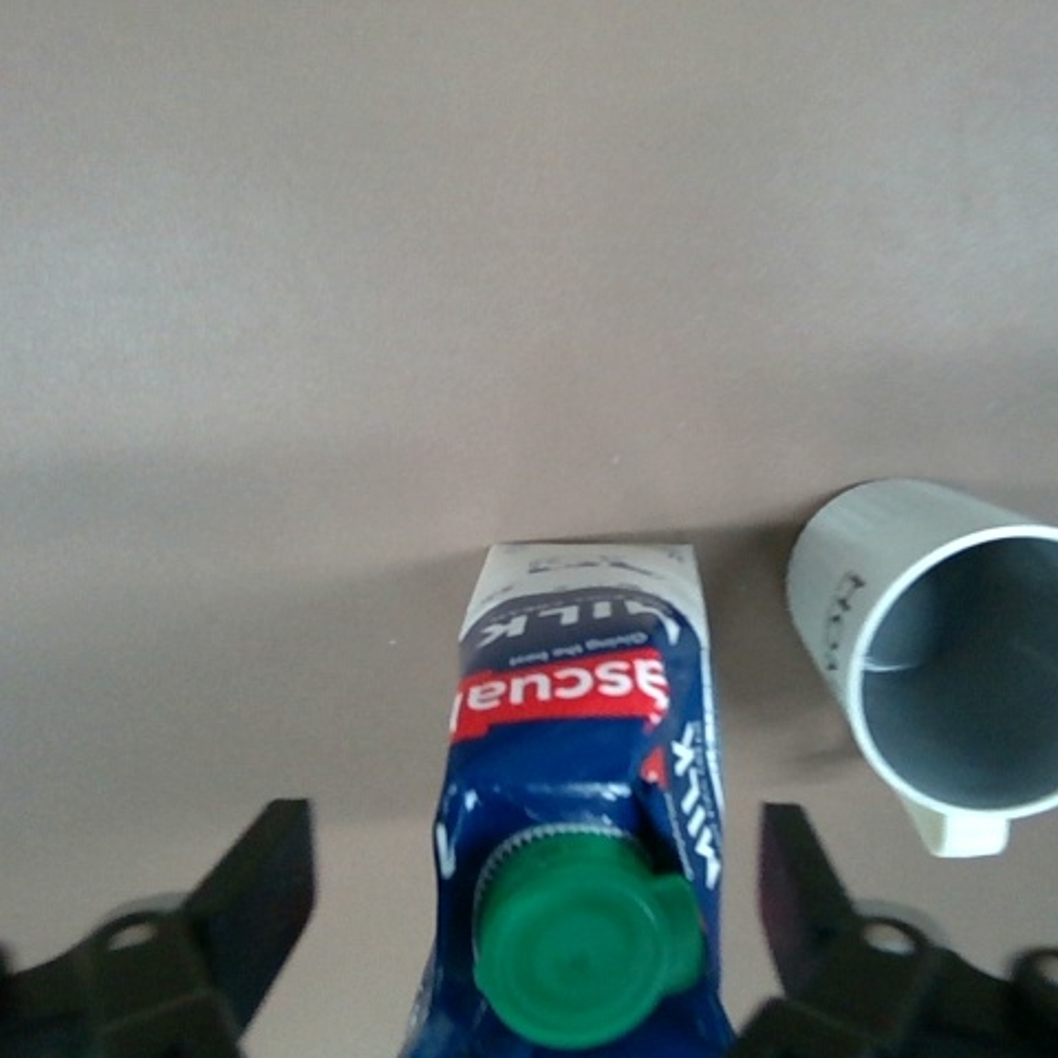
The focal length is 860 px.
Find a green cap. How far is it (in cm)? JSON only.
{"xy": [587, 953], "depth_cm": 12.6}
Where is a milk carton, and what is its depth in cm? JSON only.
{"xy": [576, 825], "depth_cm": 13.4}
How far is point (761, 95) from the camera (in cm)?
28.2
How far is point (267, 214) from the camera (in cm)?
29.4
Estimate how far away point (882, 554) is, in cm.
23.7
